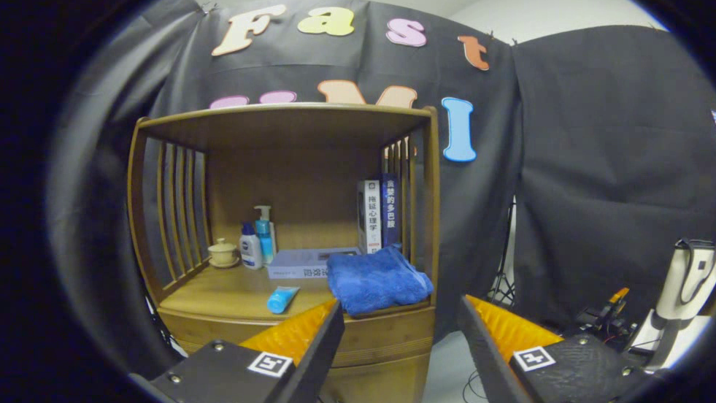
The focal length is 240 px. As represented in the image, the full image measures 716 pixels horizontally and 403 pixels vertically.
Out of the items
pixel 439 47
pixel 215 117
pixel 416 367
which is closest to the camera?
pixel 215 117

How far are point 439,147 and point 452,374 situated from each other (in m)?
1.078

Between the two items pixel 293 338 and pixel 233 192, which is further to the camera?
pixel 233 192

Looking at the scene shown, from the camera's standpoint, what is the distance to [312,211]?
2.304 ft

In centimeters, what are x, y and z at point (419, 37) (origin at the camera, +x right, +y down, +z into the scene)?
(23.1, -87.4, 82.5)

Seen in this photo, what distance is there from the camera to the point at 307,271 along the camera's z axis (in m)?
0.531

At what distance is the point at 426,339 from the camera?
381mm

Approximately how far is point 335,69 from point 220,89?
1.409 ft

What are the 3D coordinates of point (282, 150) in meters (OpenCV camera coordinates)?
(-0.229, -0.173, 0.681)

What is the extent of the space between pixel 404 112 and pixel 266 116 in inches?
9.48

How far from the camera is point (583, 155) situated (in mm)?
612

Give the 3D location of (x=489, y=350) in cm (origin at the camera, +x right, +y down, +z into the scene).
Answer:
(5.2, 7.3, 7.0)

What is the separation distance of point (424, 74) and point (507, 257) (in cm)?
109.7

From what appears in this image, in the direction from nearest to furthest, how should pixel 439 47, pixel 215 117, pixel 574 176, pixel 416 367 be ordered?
1. pixel 215 117
2. pixel 416 367
3. pixel 574 176
4. pixel 439 47

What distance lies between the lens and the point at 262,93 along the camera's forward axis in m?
0.701

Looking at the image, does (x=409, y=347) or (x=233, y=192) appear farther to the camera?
(x=233, y=192)

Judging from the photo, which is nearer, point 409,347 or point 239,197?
point 409,347

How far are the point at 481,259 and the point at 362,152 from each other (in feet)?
2.472

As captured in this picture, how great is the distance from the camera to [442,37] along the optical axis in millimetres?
849

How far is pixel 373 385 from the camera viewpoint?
366 millimetres

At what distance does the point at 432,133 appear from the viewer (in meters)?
0.382

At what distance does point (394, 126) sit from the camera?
0.466 m

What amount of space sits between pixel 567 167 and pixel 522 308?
0.856 meters
